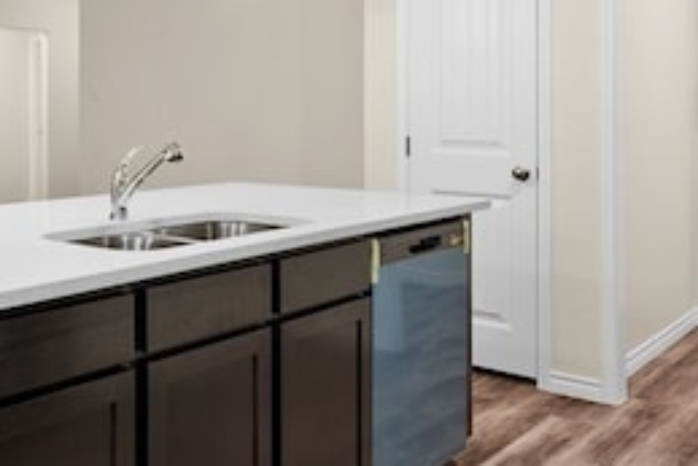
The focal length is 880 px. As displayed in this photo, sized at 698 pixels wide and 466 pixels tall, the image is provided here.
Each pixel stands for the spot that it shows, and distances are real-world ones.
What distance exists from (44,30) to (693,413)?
7.47 m

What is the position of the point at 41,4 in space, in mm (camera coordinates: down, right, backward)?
(-2504, -3355, -9020)

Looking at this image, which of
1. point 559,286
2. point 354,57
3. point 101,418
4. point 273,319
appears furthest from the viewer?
point 354,57

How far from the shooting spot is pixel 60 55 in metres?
9.48

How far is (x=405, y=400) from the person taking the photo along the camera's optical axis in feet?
9.89

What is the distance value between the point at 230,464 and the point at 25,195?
319 inches

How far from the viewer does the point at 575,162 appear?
4.21 m

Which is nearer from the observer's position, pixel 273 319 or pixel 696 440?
pixel 273 319

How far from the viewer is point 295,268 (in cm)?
244

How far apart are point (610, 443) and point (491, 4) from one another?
6.52ft

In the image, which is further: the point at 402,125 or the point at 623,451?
the point at 402,125

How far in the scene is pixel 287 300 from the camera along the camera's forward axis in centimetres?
242

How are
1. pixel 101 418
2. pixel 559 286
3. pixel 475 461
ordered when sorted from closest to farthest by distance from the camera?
pixel 101 418
pixel 475 461
pixel 559 286

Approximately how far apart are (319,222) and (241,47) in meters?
3.66

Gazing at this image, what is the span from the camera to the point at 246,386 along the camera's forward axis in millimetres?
2281

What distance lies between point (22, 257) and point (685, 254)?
447cm

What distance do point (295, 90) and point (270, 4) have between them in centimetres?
63

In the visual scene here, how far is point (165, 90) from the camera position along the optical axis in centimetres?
652

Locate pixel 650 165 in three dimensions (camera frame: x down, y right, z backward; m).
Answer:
(-0.38, 1.52, -5.01)

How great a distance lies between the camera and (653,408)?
423 centimetres

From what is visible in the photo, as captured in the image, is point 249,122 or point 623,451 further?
point 249,122

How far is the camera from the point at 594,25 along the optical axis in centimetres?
409

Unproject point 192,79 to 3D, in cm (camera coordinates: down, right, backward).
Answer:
(-113, -115, -634)
